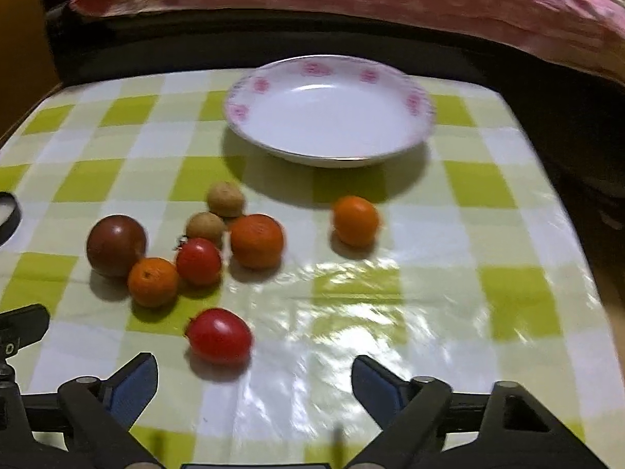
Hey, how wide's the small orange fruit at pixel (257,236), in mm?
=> 33
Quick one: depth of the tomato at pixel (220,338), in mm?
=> 192
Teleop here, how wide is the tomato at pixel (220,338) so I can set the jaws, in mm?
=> 37
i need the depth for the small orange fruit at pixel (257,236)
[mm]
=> 227
